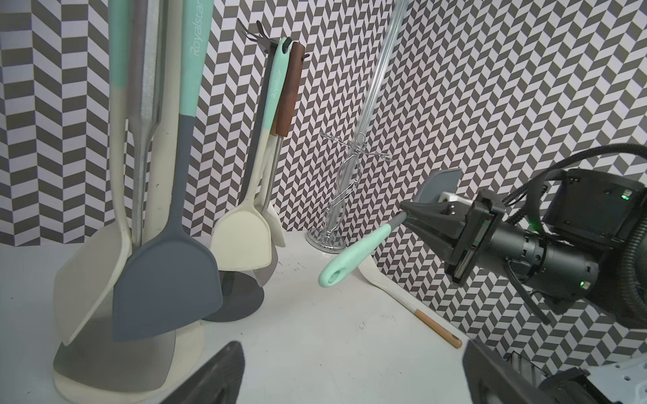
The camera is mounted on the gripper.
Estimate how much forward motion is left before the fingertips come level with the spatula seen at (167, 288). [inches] 4.7 in
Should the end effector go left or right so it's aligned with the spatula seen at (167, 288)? left
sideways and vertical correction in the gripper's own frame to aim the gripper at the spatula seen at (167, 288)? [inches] left: 7.3 in and down: 3.2 in
